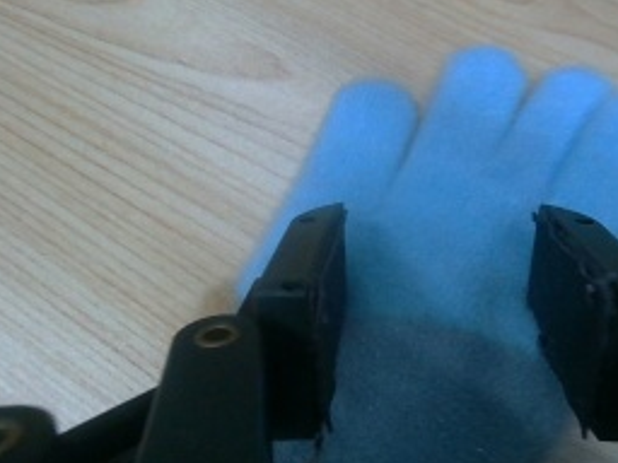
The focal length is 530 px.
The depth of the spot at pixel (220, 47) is 14 cm.
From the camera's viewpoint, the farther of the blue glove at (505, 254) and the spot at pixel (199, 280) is the spot at pixel (199, 280).
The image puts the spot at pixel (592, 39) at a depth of 13 cm.
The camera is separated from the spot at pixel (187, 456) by 5 cm.
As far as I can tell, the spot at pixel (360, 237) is 10 cm from the camera.
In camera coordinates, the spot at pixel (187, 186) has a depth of 13 cm.
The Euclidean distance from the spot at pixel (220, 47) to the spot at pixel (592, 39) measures 10 cm.
